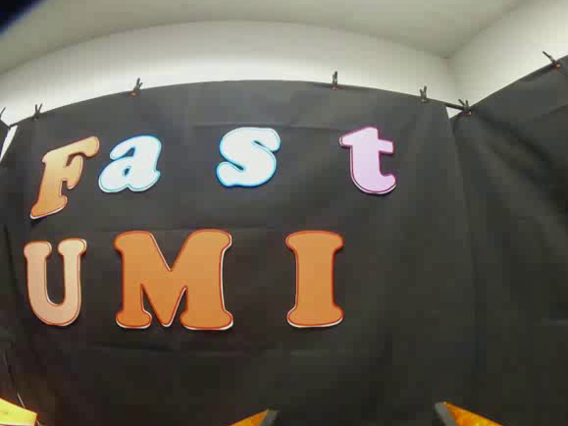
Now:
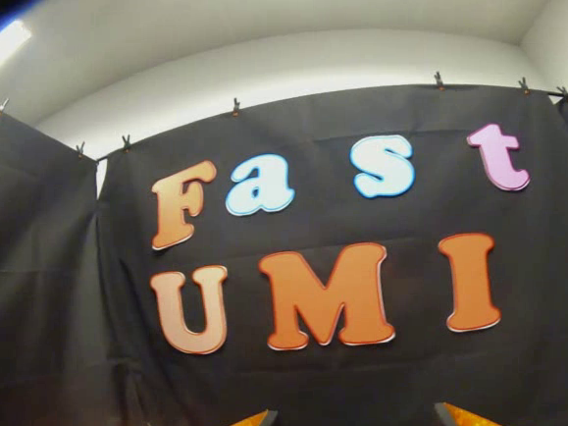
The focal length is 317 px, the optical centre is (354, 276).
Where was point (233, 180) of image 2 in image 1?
[111, 157]
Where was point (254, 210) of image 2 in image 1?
[121, 188]
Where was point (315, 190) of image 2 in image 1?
[179, 174]
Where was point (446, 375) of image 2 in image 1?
[278, 368]
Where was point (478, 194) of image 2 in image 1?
[337, 194]
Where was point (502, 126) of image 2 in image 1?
[381, 130]
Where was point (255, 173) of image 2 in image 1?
[131, 152]
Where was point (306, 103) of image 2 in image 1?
[200, 90]
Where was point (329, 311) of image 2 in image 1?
[172, 293]
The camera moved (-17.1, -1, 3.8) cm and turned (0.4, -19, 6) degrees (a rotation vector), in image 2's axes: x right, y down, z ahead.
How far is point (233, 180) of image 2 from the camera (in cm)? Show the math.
In image 1: (111, 157)
Lens distortion: too large to triangulate
Depth by eye: about 100.4 cm
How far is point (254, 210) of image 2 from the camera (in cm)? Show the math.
In image 1: (121, 188)
Lens distortion: too large to triangulate
Depth by eye: about 98.2 cm
